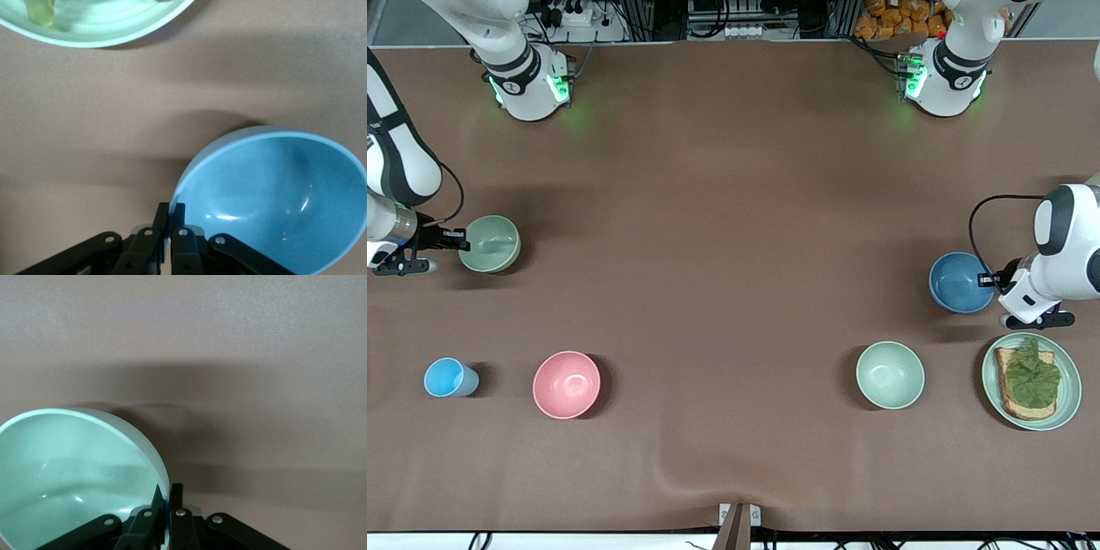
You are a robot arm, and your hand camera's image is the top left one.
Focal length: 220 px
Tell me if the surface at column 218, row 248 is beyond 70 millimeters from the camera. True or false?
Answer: true
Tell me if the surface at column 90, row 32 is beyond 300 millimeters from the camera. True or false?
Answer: false
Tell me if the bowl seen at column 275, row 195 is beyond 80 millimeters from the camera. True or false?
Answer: true
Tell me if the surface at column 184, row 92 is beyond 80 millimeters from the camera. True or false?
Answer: true
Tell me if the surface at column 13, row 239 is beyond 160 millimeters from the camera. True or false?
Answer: true
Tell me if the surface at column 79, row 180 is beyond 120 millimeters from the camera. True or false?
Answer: true
